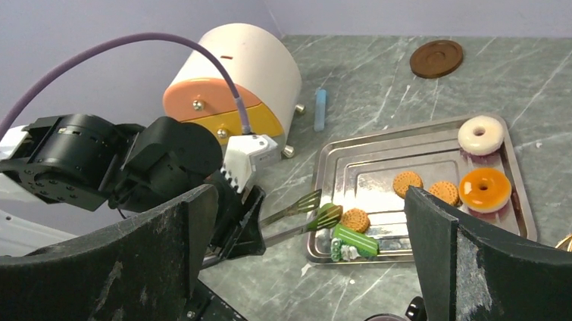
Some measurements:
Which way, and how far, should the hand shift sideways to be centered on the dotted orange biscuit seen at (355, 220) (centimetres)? right: 6.0 cm
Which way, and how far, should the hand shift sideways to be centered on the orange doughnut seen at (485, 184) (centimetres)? right: 24.3 cm
